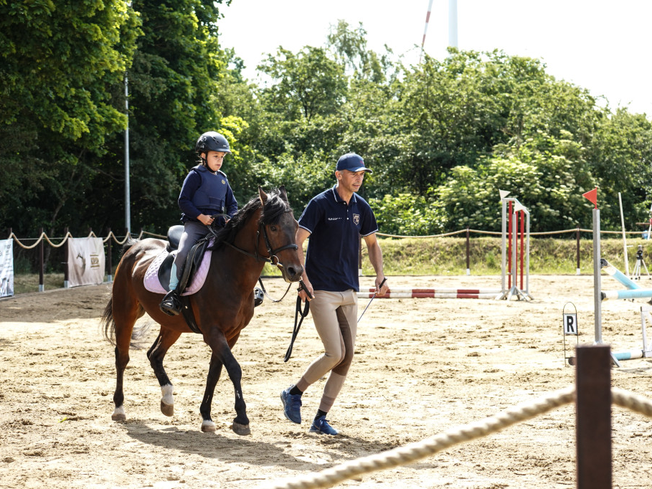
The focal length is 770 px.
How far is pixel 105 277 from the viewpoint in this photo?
1033 inches

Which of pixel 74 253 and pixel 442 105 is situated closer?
pixel 74 253

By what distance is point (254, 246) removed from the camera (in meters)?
6.54

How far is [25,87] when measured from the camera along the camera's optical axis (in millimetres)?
19180

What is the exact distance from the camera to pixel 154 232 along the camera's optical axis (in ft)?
118

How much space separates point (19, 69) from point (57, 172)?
23.3 feet

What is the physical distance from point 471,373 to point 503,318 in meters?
5.85

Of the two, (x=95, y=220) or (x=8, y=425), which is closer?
(x=8, y=425)

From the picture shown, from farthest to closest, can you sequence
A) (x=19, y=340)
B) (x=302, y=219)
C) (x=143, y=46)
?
(x=143, y=46), (x=19, y=340), (x=302, y=219)

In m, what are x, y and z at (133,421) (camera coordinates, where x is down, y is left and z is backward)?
(1.60, 1.73, -6.95)

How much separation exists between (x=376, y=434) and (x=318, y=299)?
1.20 m

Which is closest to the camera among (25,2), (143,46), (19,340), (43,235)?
(19,340)

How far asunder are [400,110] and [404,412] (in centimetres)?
3498

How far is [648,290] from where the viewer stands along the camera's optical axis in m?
9.40

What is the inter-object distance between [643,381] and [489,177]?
82.9 ft

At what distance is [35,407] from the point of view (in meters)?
7.46

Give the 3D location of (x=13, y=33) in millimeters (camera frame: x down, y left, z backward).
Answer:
(-4786, 7085, -17434)

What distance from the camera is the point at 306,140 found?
1924 inches

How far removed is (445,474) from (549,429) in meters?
1.59

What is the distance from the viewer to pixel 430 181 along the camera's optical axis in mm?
39627

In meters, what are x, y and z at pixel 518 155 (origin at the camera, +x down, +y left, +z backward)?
(-3.97, -8.55, -34.51)

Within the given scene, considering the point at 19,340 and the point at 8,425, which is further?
the point at 19,340

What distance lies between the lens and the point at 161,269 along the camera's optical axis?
7127 mm
